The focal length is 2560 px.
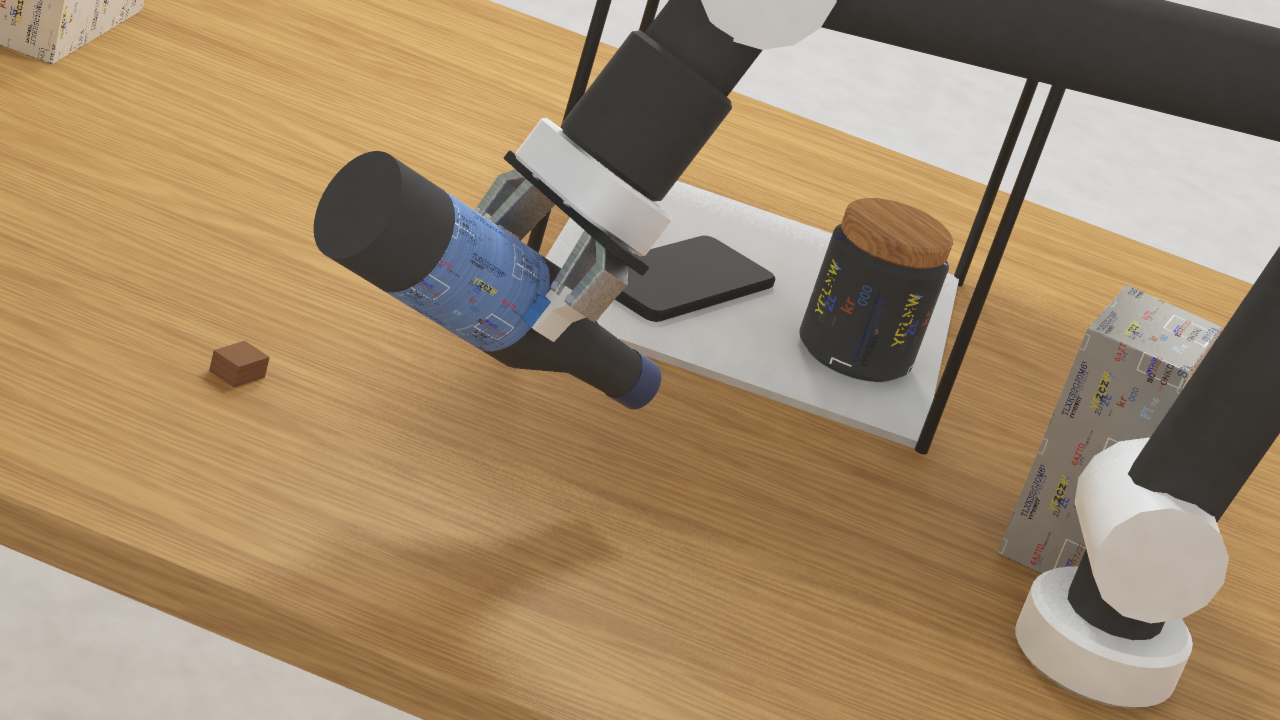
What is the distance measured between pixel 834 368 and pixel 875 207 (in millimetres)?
109

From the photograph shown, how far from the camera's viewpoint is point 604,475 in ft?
4.868

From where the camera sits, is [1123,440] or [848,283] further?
[848,283]

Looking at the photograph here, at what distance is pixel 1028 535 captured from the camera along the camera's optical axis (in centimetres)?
151.9

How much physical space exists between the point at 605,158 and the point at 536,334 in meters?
0.100

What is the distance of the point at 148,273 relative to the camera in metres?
1.546

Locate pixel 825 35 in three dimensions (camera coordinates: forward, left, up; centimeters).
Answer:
(448.5, -32.5, 56.9)

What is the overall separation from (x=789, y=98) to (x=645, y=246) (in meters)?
2.855

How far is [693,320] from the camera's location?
1.686m

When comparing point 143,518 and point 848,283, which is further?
point 848,283

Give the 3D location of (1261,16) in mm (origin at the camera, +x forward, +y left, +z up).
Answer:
(5386, -1309, 723)

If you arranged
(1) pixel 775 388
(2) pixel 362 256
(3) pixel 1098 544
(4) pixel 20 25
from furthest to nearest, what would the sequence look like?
(4) pixel 20 25 → (1) pixel 775 388 → (3) pixel 1098 544 → (2) pixel 362 256

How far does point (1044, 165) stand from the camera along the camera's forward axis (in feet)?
13.811

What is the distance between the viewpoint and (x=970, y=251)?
6.106 feet

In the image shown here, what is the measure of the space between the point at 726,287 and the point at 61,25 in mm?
494

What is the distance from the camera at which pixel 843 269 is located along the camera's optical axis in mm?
1650

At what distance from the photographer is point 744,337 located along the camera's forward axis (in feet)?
5.528

